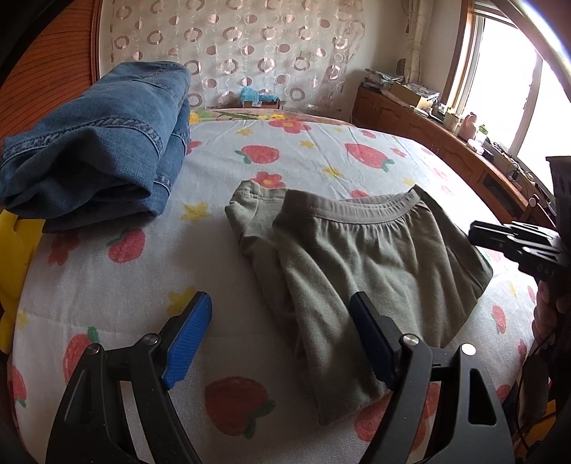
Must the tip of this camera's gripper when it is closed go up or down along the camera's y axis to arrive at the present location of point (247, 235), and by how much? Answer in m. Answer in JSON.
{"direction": "up", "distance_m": 0.038}

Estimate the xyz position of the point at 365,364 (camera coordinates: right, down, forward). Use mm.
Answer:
(40, 58, 87)

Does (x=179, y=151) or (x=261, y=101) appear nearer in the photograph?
(x=179, y=151)

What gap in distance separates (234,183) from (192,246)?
0.258 feet

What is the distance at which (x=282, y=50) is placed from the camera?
130.5 centimetres

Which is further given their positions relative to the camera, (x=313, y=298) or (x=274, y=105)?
(x=274, y=105)

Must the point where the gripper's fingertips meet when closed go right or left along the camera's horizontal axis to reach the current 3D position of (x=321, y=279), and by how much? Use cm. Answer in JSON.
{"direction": "right", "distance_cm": 2.1}

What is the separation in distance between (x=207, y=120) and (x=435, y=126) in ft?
4.581

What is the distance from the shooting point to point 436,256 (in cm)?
14.9

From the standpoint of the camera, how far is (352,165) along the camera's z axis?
0.833 feet

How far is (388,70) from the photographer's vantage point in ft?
4.847

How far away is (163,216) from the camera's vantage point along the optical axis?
0.157 m

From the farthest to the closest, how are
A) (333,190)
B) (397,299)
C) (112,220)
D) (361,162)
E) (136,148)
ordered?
(361,162) → (333,190) → (112,220) → (397,299) → (136,148)

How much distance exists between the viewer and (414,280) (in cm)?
14.1

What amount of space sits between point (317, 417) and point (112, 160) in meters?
0.174

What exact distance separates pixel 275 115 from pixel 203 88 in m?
0.857

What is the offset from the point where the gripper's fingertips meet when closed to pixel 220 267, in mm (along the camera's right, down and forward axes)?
(-38, -18, 5)

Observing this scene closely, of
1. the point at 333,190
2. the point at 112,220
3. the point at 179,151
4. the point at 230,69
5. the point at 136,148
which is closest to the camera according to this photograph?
the point at 136,148

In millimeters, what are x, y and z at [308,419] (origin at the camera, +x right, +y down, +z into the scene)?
(14, 88, 83)

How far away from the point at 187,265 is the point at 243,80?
1894mm

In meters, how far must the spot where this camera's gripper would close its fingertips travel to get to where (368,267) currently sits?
0.061

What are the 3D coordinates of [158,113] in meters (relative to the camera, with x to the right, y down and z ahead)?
(-0.089, -0.094, 0.125)

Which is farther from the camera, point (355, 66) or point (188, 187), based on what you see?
point (355, 66)

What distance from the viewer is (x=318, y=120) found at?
1.170 metres

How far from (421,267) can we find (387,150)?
0.252 meters

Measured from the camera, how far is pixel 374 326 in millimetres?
83

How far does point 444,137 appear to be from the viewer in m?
1.008
